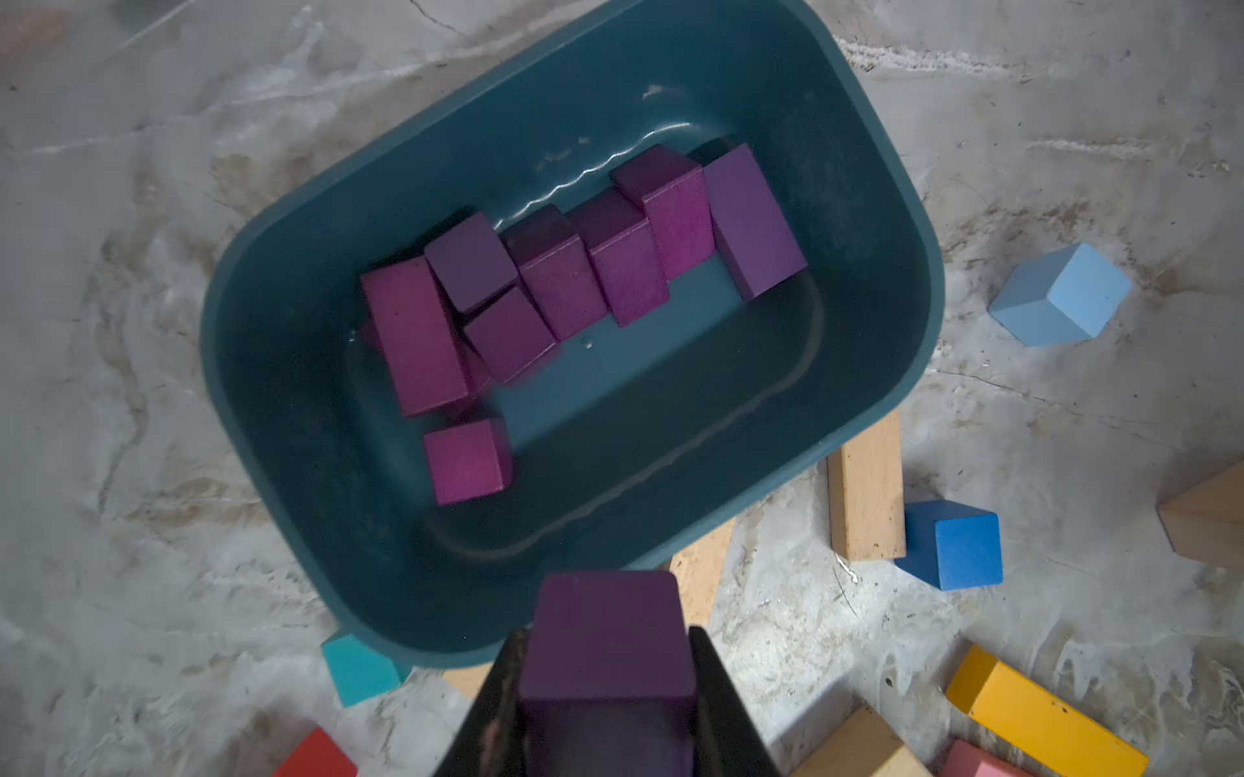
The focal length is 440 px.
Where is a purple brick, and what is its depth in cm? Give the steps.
Pixel: (541, 241)
Edges: (527, 218), (590, 325)
Apparent size = sqrt((590 - 527)**2 + (325 - 218)**2) = 124 px
Physical size ~ 5.4 cm
Depth = focal length * physical size / apparent size = 440 * 5.4 / 124 = 19.2 cm
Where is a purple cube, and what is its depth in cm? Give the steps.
Pixel: (658, 179)
Edges: (645, 152), (704, 260)
Apparent size = sqrt((704 - 645)**2 + (260 - 152)**2) = 123 px
Physical size ~ 5.4 cm
Depth = focal length * physical size / apparent size = 440 * 5.4 / 123 = 19.3 cm
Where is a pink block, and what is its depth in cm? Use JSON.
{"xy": [468, 449], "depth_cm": 18.2}
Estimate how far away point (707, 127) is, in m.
0.208
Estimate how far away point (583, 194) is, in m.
0.208
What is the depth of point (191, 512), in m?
0.204
